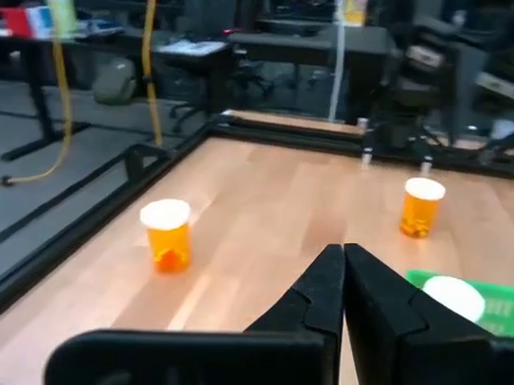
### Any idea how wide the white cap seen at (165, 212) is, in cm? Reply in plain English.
Probably around 4.7 cm.

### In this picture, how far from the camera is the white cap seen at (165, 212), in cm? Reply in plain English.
Estimated at 36.4 cm.

